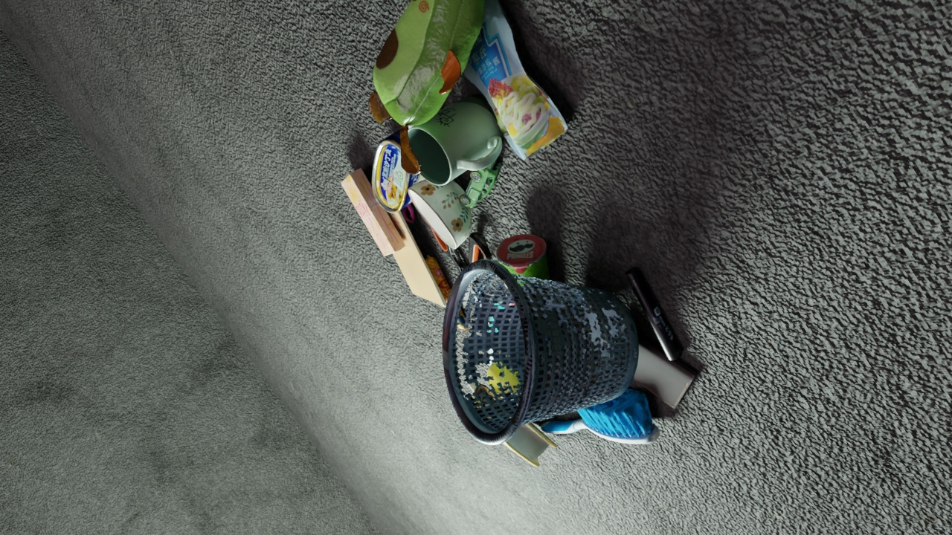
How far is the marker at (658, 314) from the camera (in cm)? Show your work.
Edges: (632, 267), (678, 360)
Actual size across the line of sight ~ 13.1 cm
Size in pixels = sqrt((678 - 632)**2 + (360 - 267)**2) = 104 px
Focal length ~ 680 px
Distance from the camera = focal length * actual size / size in pixels = 680 * 13.1 / 104 = 85.7 cm
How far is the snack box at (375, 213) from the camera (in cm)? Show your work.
Edges: (348, 174), (396, 251)
Actual size across the line of sight ~ 16.1 cm
Size in pixels = sqrt((396 - 348)**2 + (251 - 174)**2) = 91 px
Distance from the camera = focal length * actual size / size in pixels = 680 * 16.1 / 91 = 120.3 cm
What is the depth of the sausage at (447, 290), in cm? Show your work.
Edges: (430, 255), (462, 317)
Actual size across the line of sight ~ 12.6 cm
Size in pixels = sqrt((462 - 430)**2 + (317 - 255)**2) = 70 px
Distance from the camera = focal length * actual size / size in pixels = 680 * 12.6 / 70 = 122.4 cm
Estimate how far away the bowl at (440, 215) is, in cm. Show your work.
Edges: (419, 181), (464, 242)
Actual size across the line of sight ~ 11.2 cm
Size in pixels = sqrt((464 - 419)**2 + (242 - 181)**2) = 76 px
Distance from the camera = focal length * actual size / size in pixels = 680 * 11.2 / 76 = 100.2 cm
